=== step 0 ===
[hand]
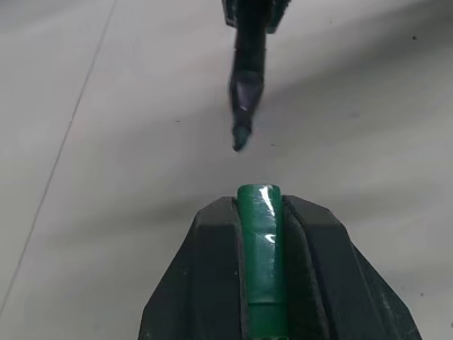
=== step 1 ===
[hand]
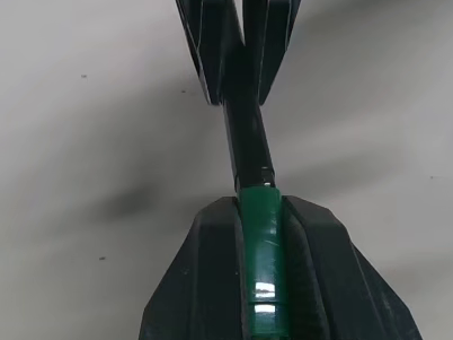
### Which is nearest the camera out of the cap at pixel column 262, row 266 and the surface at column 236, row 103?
The cap at pixel column 262, row 266 sits closer.

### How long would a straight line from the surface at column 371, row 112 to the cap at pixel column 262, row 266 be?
~0.126 m

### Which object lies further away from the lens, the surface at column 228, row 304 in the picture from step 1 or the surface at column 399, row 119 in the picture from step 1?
Probably the surface at column 399, row 119 in the picture from step 1.

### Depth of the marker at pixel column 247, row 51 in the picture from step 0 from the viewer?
I'd estimate 0.133 m.

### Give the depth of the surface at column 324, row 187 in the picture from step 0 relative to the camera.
0.218 m or so.

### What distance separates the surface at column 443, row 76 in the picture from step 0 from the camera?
Roughly 0.241 m from the viewpoint.

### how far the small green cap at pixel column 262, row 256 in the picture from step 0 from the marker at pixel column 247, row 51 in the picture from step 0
~0.069 m

